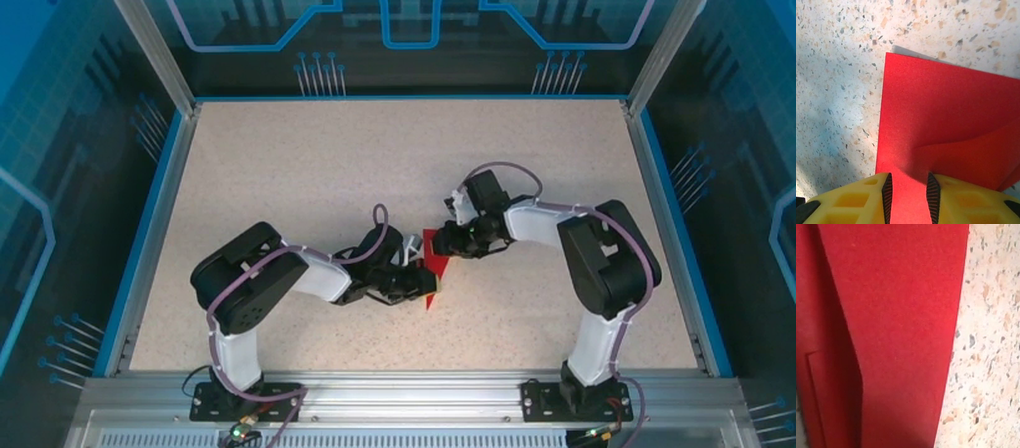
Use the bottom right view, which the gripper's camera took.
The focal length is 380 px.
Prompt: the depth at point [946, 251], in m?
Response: 0.081

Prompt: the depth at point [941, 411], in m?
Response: 0.090

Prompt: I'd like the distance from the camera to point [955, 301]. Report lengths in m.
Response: 0.087

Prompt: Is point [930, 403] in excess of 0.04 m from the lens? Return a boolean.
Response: true

